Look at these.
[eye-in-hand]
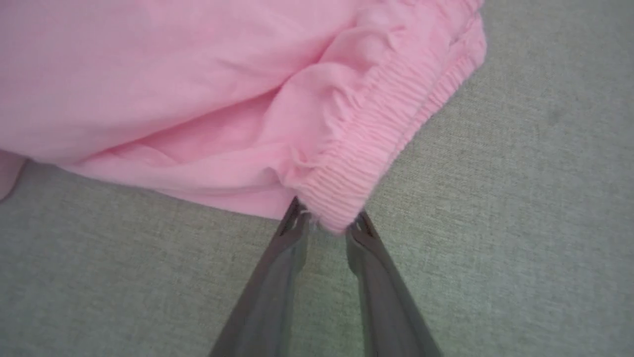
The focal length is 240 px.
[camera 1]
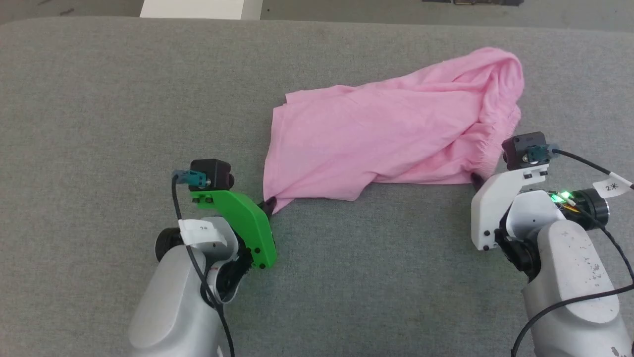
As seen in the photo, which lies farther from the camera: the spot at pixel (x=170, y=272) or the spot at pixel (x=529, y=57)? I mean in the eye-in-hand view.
the spot at pixel (x=529, y=57)
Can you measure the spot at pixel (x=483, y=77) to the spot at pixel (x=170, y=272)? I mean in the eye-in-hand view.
approximately 0.177 m
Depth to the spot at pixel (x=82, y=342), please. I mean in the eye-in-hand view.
approximately 0.090 m
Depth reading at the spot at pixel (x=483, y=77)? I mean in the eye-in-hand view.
approximately 0.128 m
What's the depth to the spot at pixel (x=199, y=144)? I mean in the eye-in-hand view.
approximately 0.110 m
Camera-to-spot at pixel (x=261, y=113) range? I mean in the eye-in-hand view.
approximately 0.114 m
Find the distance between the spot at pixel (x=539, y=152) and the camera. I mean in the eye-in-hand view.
approximately 0.118 m
